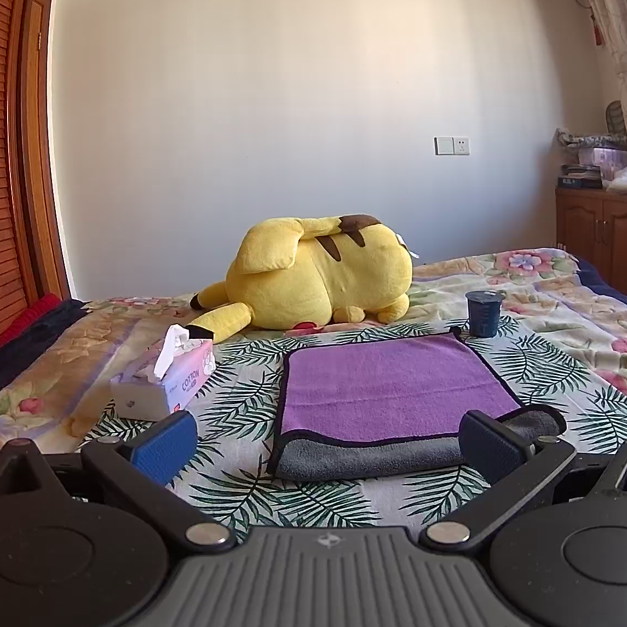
Suppose the image were accidentally flipped left-to-right. On which side of centre would the tissue box at (139, 398) then be, left or right?
Answer: right
Would you be wrong to say the tissue box at (139, 398) is in neither the centre nor the right of the picture?
Answer: no
